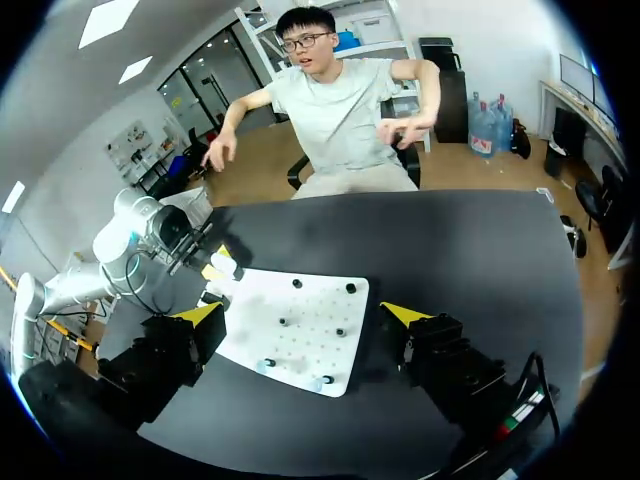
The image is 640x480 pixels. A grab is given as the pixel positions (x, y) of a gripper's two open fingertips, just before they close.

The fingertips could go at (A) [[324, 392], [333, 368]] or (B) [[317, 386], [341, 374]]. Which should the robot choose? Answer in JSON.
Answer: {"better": "A", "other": "slips"}

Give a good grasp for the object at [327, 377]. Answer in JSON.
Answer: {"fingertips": [[321, 391], [332, 367]]}

